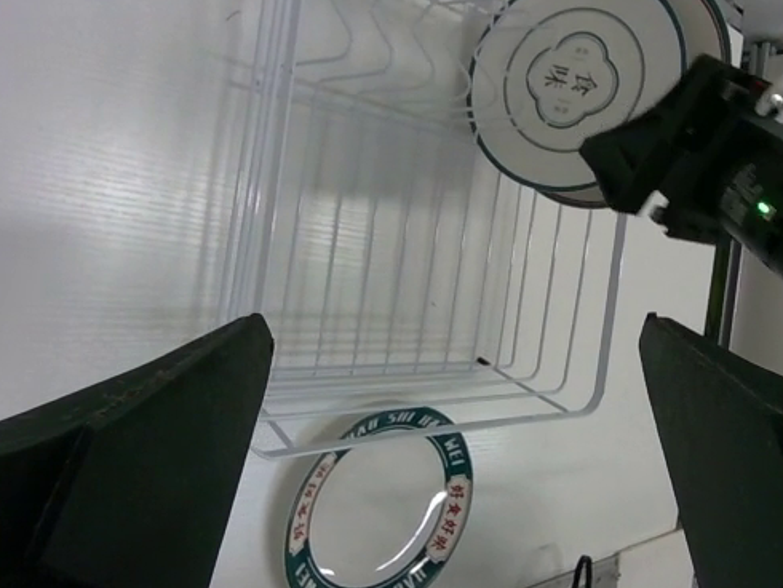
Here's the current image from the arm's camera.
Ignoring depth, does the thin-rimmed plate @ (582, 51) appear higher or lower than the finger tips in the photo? higher
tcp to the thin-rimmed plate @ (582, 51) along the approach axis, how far 35.8 centimetres
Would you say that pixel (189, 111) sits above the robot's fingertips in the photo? yes
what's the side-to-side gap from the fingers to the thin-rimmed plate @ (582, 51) right: 9.1 centimetres
